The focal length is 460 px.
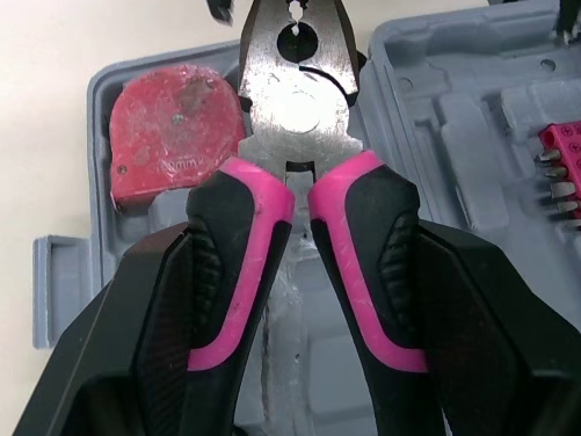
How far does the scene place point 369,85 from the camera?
7.81 inches

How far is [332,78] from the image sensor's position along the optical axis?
103 mm

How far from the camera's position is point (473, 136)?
193 millimetres

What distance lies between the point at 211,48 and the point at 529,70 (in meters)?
0.148

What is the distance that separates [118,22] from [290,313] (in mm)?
179

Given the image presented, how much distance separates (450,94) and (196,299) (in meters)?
0.161

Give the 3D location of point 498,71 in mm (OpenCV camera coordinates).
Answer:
(96, -68, 211)

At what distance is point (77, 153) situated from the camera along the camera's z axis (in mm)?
211

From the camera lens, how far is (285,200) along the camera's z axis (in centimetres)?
9.3

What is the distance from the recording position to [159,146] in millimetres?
187

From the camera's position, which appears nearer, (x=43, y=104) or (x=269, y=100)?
(x=269, y=100)

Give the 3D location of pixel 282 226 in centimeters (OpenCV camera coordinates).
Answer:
(-0.2, 0.2, 9.1)

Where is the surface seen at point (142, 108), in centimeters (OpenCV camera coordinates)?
(-6.5, -4.8, 19.1)

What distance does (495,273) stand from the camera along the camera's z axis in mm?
71

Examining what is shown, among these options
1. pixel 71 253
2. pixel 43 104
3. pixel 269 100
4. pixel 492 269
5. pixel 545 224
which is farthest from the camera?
pixel 43 104

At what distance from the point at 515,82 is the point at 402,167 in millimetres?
75

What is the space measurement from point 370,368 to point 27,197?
7.34 inches

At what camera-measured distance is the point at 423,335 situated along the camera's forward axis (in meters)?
0.084

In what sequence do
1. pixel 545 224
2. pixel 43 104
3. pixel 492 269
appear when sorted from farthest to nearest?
pixel 43 104
pixel 545 224
pixel 492 269

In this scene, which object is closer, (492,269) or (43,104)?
(492,269)

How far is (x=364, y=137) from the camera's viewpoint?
19.5 cm

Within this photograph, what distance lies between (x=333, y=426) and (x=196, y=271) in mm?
111

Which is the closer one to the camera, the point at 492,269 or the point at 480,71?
the point at 492,269
